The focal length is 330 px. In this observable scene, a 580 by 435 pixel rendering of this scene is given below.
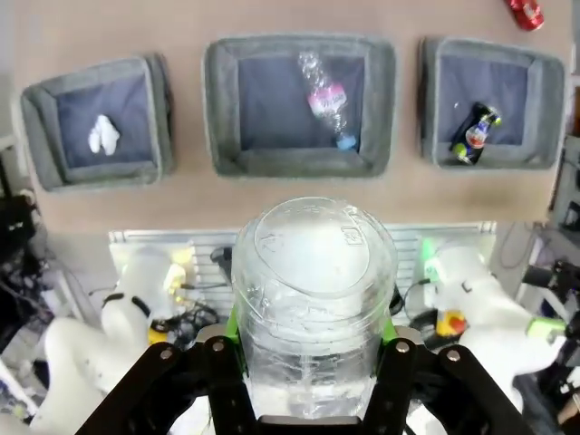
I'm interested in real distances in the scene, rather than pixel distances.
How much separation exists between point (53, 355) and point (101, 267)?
4.962ft

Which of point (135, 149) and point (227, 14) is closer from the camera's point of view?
point (227, 14)

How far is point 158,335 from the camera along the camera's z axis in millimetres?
902

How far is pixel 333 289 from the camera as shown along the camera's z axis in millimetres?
96

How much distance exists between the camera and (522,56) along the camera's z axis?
0.46 m

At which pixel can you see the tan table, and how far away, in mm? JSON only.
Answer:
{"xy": [180, 195], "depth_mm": 602}

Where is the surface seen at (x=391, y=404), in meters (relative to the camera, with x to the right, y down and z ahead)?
(0.028, 0.051, 0.081)

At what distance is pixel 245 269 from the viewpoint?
0.346ft

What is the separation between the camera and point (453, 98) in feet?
1.68

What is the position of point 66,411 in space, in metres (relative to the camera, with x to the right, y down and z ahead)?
(-0.352, 0.292, 0.361)

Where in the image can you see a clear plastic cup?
(312,300)

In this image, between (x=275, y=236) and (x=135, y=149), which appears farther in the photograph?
(x=135, y=149)

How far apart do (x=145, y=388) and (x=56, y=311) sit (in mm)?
2544

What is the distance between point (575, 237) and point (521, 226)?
0.37 meters

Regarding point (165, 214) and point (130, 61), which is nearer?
point (130, 61)

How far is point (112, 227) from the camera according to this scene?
2.079 feet

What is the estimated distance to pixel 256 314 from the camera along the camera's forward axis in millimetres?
102

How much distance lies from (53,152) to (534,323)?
2.627ft

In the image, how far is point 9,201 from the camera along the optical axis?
131.9 cm
